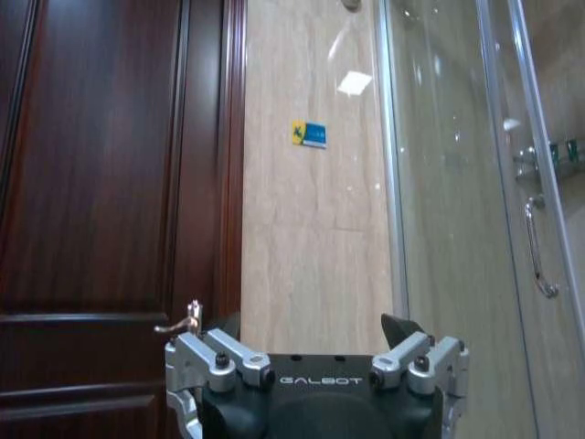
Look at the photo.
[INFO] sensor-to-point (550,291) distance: 0.57 m
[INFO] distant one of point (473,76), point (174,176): Point (174,176)
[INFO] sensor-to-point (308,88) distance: 1.00 m
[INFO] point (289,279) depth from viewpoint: 0.86 m
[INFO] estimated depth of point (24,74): 0.83 m
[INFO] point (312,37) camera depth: 1.05 m
